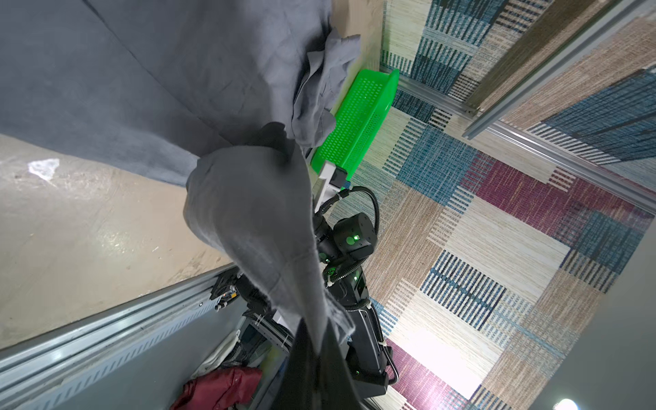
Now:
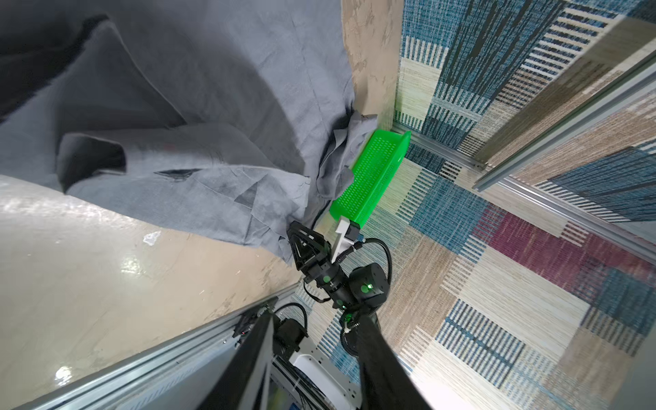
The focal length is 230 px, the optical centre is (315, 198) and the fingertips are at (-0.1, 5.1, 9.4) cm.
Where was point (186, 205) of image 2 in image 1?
[87, 119]
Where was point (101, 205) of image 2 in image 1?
out of view
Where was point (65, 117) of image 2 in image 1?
out of view
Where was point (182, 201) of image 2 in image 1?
[79, 112]
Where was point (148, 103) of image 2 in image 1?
out of view
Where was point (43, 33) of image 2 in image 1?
out of view
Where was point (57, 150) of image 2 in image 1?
out of view
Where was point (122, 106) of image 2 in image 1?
out of view
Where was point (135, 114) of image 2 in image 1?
out of view
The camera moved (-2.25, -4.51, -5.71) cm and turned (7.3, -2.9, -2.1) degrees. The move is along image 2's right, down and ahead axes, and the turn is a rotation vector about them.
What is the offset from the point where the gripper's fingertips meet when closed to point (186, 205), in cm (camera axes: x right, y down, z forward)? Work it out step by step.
Same point in image 1: (87, 119)
Lens distortion: small
With the camera's turn undone = (87, 119) rotated by (-7.3, 2.9, 2.1) degrees = (119, 146)
Shift in x = 119 - 186 = -67 px
Pixels from centre = 119 - 315 = -196 px
Depth = (focal length * move right - pixels from centre * move ahead) / shift = (230 * (-2.25) - (-196) * (-5.71)) / (-67) = (-517.5 - 1119.16) / (-67) = -1636.66 / (-67) = 24.4 cm
Right of the camera = (x - centre x) * depth / focal length = (186 - 315) * 24.4 / 230 = -13.7 cm
Down from the camera = (y - centre y) * depth / focal length = (205 - 198) * 24.4 / 230 = 0.7 cm
From the fingertips = (right, down, depth) - fingertips = (-13.7, 0.7, 24.4) - (-0.1, 5.1, 9.4) = (-13.6, -4.4, 15.0) cm
Between the fingers? no
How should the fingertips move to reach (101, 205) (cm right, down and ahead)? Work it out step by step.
Same point in image 1: out of view, so can't triangulate
Depth ≈ 18.0 cm
Right of the camera = (x - centre x) * depth / focal length = (101 - 315) * 18.0 / 230 = -16.7 cm
Down from the camera = (y - centre y) * depth / focal length = (205 - 198) * 18.0 / 230 = 0.5 cm
From the fingertips = (right, down, depth) - fingertips = (-16.7, 0.5, 18.0) - (-0.1, 5.1, 9.4) = (-16.6, -4.6, 8.6) cm
Between the fingers? no
